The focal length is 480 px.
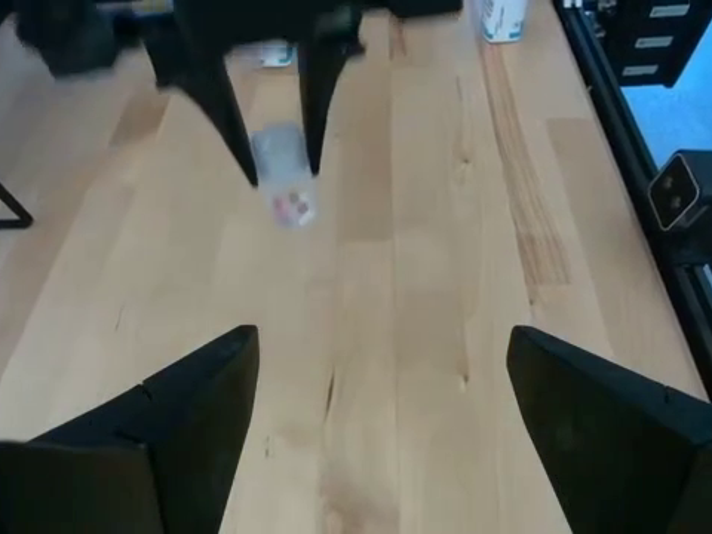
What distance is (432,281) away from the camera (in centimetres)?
35.8

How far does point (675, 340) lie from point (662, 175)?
12.3 centimetres

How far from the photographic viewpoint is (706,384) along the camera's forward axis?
1.013 feet

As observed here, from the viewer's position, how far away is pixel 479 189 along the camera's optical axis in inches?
16.02

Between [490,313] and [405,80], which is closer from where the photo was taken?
[490,313]

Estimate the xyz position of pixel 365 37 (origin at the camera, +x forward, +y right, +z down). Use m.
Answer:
(0.550, 0.010, -0.262)

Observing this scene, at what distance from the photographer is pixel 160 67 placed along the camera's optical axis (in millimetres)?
215

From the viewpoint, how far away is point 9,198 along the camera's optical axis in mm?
392

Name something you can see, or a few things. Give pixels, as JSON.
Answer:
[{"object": "clear bottle", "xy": [282, 160]}]

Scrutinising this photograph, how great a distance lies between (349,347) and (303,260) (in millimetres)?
84

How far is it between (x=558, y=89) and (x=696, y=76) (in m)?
1.426

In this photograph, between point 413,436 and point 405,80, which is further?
point 405,80

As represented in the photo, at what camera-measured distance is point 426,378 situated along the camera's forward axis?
0.315m

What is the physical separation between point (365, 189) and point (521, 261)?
0.464ft

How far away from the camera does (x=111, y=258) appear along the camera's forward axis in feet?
1.276

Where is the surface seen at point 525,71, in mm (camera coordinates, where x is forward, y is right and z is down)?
(496, 173, -199)

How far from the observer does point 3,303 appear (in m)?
0.370

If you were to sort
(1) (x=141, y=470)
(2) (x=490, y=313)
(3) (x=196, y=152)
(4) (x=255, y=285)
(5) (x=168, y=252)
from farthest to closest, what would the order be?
(3) (x=196, y=152) > (5) (x=168, y=252) > (4) (x=255, y=285) > (2) (x=490, y=313) > (1) (x=141, y=470)
